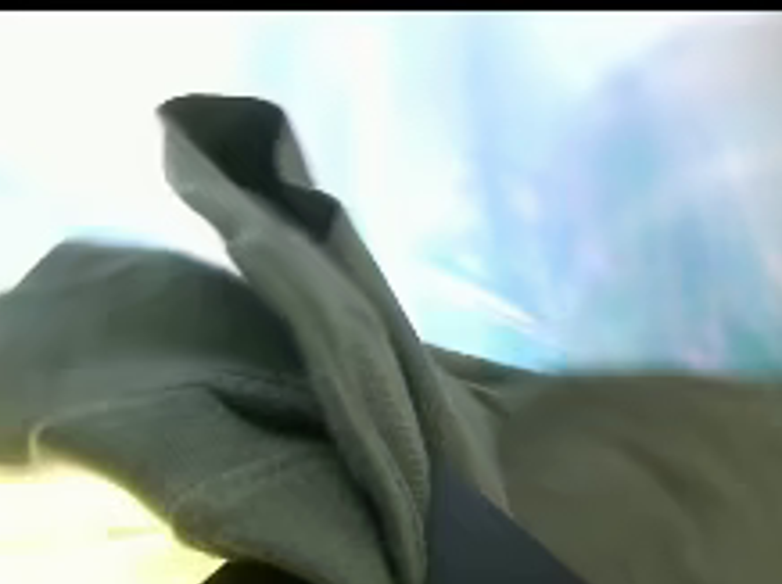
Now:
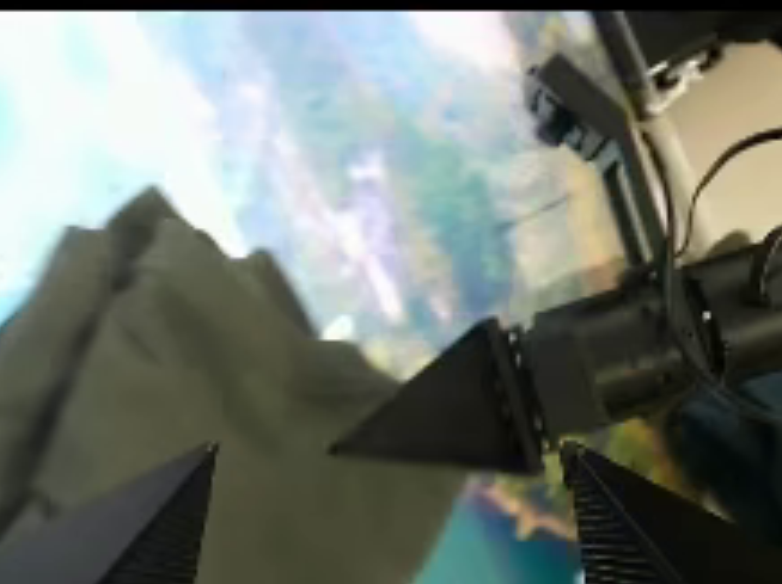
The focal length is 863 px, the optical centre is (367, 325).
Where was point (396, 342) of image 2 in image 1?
out of view
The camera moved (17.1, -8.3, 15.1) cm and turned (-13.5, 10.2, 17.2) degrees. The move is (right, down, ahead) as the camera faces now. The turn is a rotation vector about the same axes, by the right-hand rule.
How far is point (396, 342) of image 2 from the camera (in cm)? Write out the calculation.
Same point in image 1: out of view, so can't triangulate
Estimated depth ~ 43.9 cm
